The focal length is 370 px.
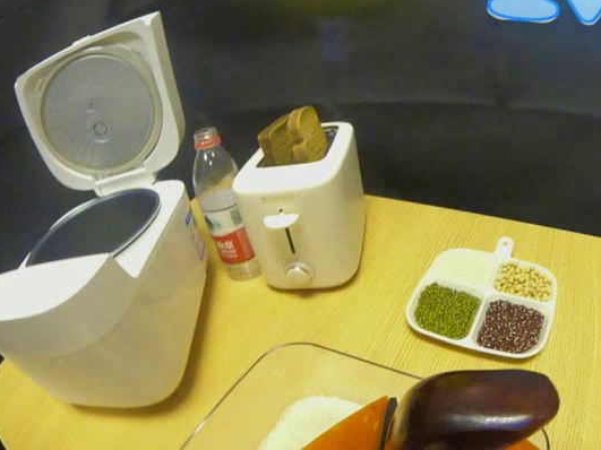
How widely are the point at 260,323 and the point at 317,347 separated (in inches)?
3.32

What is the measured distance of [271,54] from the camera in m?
0.630

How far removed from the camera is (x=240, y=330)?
0.417 metres

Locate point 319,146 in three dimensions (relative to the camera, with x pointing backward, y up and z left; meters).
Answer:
(-0.426, 0.105, -0.019)

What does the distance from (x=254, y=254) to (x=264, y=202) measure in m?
0.118

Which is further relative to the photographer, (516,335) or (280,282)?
(280,282)

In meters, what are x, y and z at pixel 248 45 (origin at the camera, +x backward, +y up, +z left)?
(-0.637, 0.394, 0.131)

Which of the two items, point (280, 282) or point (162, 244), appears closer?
point (162, 244)

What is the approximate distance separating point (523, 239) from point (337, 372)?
0.337 m

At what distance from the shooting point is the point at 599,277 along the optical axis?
0.338 meters

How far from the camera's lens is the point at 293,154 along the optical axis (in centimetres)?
41.3

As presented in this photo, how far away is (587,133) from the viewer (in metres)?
0.412

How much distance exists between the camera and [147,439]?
0.300 m

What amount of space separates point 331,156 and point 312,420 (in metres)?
0.308

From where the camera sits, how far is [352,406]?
0.290 metres

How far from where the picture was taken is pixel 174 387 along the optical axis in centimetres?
32.8
